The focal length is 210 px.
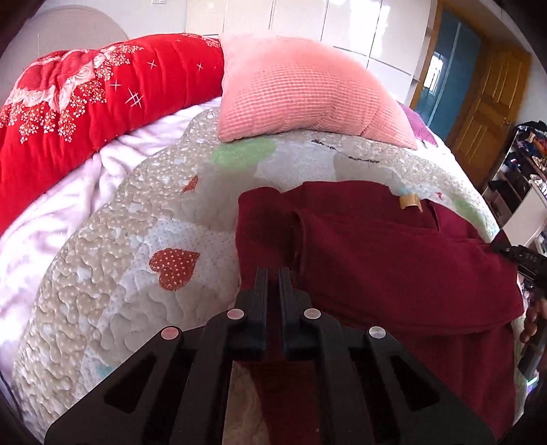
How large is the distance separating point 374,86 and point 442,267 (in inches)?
13.30

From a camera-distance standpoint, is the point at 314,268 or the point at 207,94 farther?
the point at 207,94

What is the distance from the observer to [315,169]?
10.70 inches

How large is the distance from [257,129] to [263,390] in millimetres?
301

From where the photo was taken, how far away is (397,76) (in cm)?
126.4

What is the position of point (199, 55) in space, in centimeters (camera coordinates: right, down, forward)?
(-16.0, -37.8, 34.0)

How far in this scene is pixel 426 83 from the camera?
64.63 inches

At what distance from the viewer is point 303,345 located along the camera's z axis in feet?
0.206

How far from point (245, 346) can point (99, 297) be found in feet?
0.513

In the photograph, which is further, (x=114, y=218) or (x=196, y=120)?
(x=196, y=120)

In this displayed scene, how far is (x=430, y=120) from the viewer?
2.050m

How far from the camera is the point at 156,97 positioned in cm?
29.4

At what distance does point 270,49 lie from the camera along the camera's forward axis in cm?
27.3

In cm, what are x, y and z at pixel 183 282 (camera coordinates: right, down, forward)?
(-7.1, 4.8, 15.7)

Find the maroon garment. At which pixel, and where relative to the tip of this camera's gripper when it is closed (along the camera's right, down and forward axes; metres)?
(393, 260), offset (0.103, -0.004, 0.023)

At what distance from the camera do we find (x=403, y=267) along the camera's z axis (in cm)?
15.0

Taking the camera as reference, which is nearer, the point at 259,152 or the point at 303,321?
the point at 303,321
